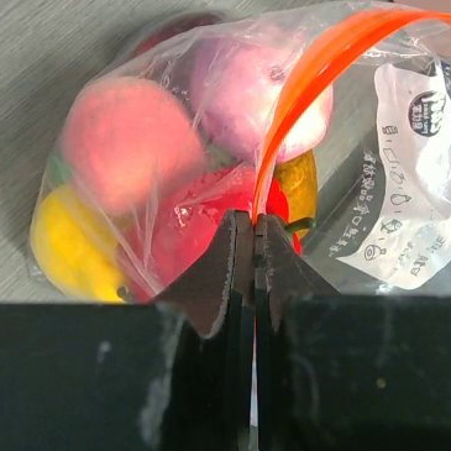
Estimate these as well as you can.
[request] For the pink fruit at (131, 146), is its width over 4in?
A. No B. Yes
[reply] A. No
